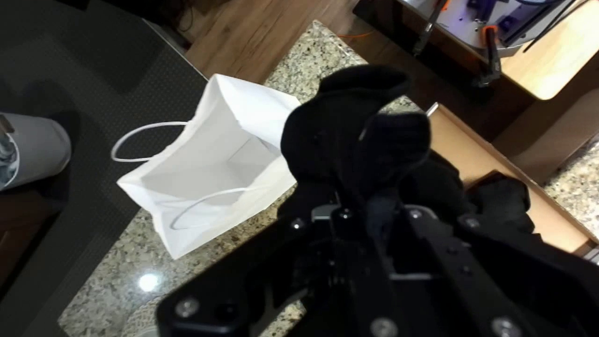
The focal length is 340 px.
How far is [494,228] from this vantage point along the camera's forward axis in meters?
0.118

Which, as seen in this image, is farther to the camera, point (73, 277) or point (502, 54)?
point (73, 277)

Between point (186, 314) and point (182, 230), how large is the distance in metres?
0.458

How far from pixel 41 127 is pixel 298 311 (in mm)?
1749

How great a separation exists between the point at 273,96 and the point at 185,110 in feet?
4.243

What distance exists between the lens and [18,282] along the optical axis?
7.126ft

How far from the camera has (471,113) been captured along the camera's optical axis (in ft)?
4.843

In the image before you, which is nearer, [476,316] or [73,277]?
[476,316]

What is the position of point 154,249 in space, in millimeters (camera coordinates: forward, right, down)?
(754, -324, 177)

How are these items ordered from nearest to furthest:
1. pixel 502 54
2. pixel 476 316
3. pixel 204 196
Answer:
1. pixel 476 316
2. pixel 204 196
3. pixel 502 54

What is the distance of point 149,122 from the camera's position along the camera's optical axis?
177.9cm

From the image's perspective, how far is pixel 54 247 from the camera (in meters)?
2.058

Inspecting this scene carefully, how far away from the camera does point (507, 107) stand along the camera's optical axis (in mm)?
1430

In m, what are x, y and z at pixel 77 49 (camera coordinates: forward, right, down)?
(1.829, -1.191, -0.638)

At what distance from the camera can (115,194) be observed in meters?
1.905

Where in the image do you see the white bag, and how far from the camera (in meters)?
[262,107], 0.482 meters

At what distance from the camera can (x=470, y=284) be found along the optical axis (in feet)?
0.277

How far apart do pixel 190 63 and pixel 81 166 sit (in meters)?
0.866
